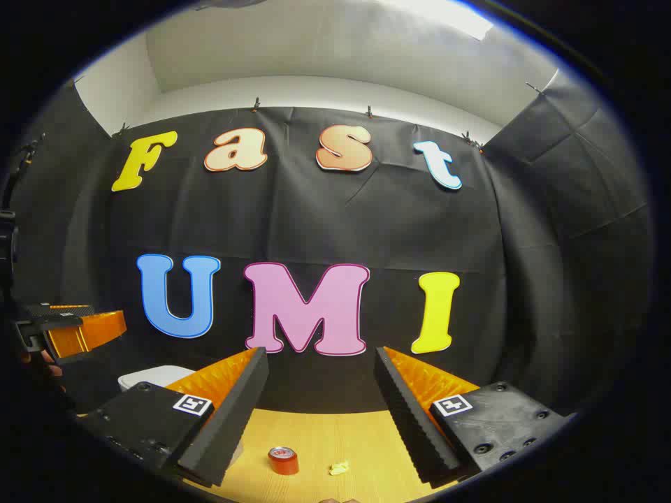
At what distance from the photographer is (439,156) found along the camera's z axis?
82.1cm

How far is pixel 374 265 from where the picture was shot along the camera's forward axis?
2.286ft

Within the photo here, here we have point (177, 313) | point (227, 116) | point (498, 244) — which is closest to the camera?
point (177, 313)

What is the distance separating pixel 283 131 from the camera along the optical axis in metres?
0.734

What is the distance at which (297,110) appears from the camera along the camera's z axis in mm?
757

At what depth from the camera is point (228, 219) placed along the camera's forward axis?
0.639 meters

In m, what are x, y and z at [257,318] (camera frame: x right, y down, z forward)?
(-0.235, 0.234, 0.619)

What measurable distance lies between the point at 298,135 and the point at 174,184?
1.652 ft

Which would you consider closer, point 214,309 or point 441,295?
point 214,309

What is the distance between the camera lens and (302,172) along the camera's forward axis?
716 mm

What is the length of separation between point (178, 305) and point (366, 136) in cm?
98.9

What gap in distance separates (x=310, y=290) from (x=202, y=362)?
1.583 ft

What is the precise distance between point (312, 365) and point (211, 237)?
571 mm

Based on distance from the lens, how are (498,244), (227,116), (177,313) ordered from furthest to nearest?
1. (498,244)
2. (227,116)
3. (177,313)

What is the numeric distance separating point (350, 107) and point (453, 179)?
0.662 meters

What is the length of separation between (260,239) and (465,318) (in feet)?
2.726

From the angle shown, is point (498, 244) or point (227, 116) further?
point (498, 244)

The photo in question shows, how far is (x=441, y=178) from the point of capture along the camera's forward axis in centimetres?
80.2

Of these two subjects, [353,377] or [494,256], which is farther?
[494,256]

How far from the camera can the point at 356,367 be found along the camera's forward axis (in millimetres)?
653

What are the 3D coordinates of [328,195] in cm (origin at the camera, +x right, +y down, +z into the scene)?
(-2.0, -20.8, 71.5)

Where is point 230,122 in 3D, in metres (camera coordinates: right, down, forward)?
(-0.402, -0.593, 0.673)

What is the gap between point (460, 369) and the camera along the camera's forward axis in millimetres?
712
